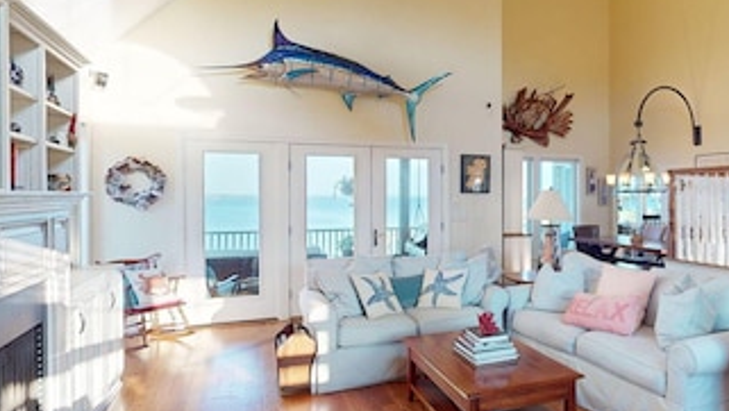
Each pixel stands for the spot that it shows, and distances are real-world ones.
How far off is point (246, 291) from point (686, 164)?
5799 millimetres

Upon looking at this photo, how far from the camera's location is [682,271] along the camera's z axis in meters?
3.65

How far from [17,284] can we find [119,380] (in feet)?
6.70

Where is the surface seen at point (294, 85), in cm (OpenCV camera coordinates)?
(-68, -136, 650)

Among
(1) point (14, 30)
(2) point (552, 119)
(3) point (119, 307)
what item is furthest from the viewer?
(2) point (552, 119)

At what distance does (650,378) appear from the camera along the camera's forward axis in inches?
108

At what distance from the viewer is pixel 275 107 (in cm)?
656

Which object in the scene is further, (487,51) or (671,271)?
(487,51)

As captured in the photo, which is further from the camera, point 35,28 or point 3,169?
point 35,28

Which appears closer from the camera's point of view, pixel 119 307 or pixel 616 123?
pixel 119 307

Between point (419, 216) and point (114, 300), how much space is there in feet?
11.9

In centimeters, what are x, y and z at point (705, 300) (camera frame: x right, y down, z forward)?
(203, 58, 286)

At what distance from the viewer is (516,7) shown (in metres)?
8.15

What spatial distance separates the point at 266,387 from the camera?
4314 millimetres

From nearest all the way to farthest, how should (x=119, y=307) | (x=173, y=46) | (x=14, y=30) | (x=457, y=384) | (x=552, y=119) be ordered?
(x=457, y=384), (x=14, y=30), (x=119, y=307), (x=173, y=46), (x=552, y=119)

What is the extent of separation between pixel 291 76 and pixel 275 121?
585 mm

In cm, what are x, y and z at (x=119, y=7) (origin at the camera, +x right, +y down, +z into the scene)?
(-198, -171, 536)

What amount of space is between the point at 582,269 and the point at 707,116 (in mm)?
4048

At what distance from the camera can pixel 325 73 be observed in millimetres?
6250

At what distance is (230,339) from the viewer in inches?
230

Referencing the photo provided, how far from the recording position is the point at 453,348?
3472 mm

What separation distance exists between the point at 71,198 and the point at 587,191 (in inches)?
284

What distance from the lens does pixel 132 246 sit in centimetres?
638
